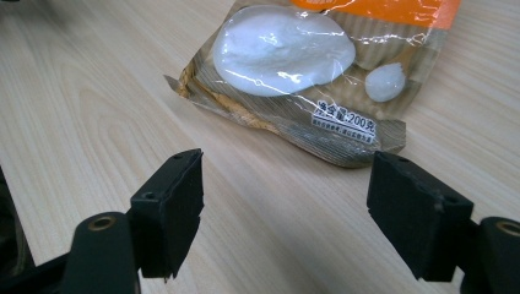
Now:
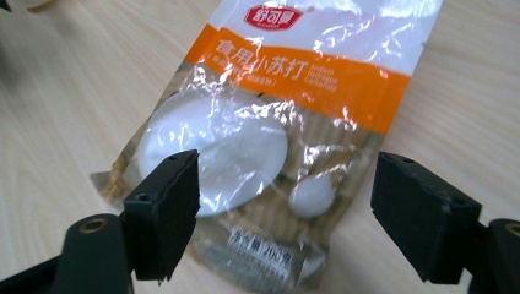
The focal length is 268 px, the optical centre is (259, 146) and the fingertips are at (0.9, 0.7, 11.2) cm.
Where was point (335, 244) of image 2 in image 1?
[408, 126]
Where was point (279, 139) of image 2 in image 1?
[345, 41]
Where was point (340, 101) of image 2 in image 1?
[403, 12]
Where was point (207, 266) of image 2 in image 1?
[289, 141]
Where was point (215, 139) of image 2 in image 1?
[286, 42]
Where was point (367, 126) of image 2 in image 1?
[430, 25]
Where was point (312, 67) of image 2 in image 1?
out of view
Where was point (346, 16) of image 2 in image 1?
out of view
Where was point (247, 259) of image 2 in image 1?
[330, 131]
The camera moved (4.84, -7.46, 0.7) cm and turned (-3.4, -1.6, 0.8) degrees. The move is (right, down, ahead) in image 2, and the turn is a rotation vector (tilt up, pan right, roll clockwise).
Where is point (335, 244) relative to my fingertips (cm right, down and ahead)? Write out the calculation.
In image 1: (408, 126)
Lens distortion: small
Corrected for the turn = (408, 126) rotated by (3.4, 1.6, -0.8) degrees = (419, 107)
Disparity in y = 107 - 244 = -137 px
Pixels from centre = 107 - 146 = -39 px
Depth = (focal length * move down - pixels from centre * move ahead) / disparity = (268 * (-7.46) - (-39) * 0.7) / (-137) = (-1999.28 - (-27.3)) / (-137) = -1971.98 / (-137) = 14.4 cm
Right of the camera = (x - centre x) * depth / focal length = (335 - 259) * 14.4 / 268 = 4.1 cm
Down from the camera = (y - centre y) * depth / focal length = (244 - 146) * 14.4 / 268 = 5.3 cm
Offset = (right, down, depth) - fingertips = (4.1, 5.3, 14.4) - (0.9, 0.7, 11.2) = (3.2, 4.6, 3.2) cm
If I closed now, would that point be between the fingertips? no
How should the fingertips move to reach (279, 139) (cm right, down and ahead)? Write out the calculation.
In image 1: (345, 41)
Lens distortion: small
Corrected for the turn = (345, 41) rotated by (3.4, 1.6, -0.8) degrees = (354, 20)
Disparity in y = 20 - 139 = -119 px
Pixels from centre = 20 - 146 = -126 px
Depth = (focal length * move down - pixels from centre * move ahead) / disparity = (268 * (-7.46) - (-126) * 0.7) / (-119) = (-1999.28 - (-88.2)) / (-119) = -1911.08 / (-119) = 16.1 cm
Right of the camera = (x - centre x) * depth / focal length = (279 - 259) * 16.1 / 268 = 1.2 cm
Down from the camera = (y - centre y) * depth / focal length = (139 - 146) * 16.1 / 268 = -0.4 cm
Offset = (right, down, depth) - fingertips = (1.2, -0.4, 16.1) - (0.9, 0.7, 11.2) = (0.3, -1.1, 4.9) cm
If I closed now, would that point be between the fingertips? no
